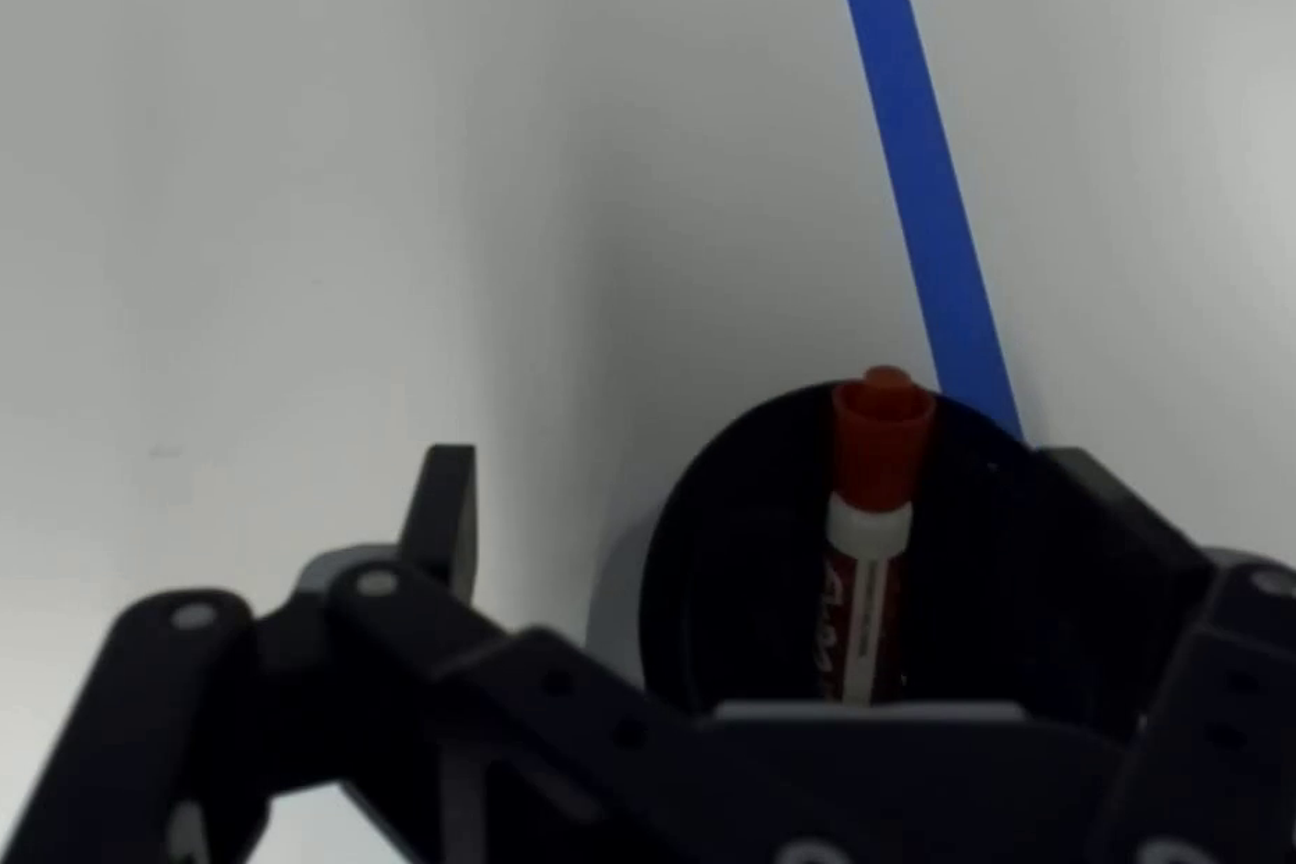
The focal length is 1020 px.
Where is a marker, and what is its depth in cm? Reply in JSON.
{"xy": [883, 409], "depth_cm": 19.6}
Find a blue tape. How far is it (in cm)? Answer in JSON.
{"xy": [908, 114], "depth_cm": 34.8}
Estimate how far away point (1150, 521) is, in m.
0.131
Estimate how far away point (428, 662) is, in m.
0.098
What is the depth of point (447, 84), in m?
0.328
